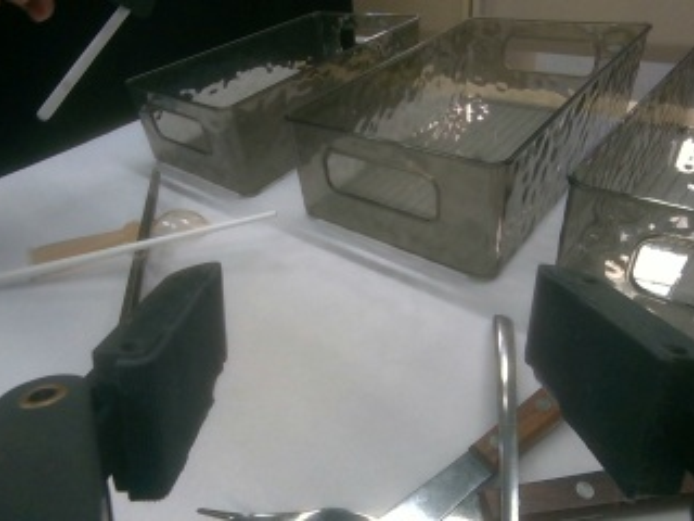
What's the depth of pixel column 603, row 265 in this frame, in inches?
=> Roughly 8.6 in.
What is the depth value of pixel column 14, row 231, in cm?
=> Roughly 38.5 cm.
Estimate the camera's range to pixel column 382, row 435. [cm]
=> Roughly 20.8 cm.
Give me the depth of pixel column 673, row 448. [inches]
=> Roughly 2.7 in.
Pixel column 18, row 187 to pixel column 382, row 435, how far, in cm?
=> Roughly 43.8 cm.
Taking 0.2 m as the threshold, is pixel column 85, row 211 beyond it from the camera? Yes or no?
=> Yes.
